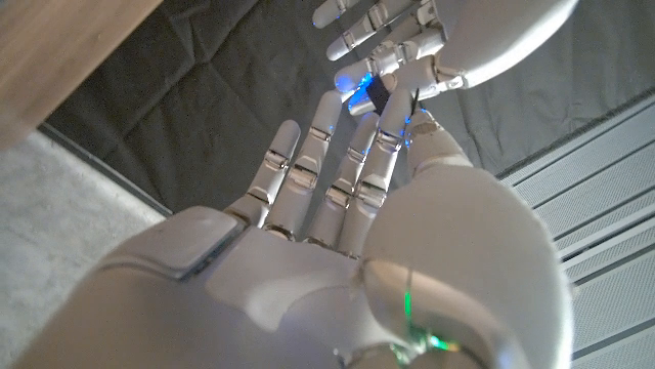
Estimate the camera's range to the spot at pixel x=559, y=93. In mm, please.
641 mm

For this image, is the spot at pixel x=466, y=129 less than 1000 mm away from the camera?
yes

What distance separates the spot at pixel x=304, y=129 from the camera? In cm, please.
61.9 cm

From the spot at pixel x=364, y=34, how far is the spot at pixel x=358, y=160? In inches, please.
5.3 in

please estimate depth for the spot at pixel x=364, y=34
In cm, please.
20.9 cm

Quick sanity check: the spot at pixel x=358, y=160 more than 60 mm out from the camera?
yes

